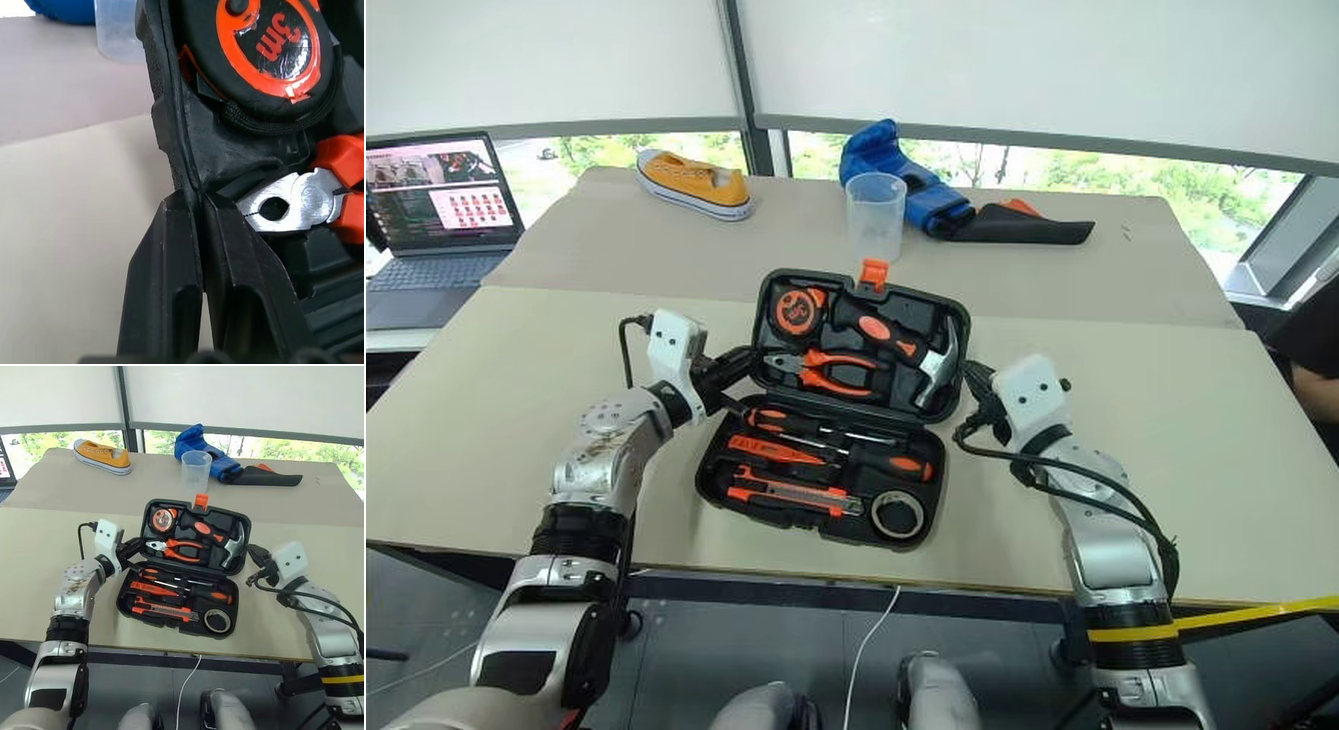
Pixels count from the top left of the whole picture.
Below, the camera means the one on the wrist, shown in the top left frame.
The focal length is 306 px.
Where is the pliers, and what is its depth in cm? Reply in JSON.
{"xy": [324, 203], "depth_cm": 11.6}
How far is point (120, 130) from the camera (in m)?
0.273
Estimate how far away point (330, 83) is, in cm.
12.1
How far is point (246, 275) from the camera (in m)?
0.063
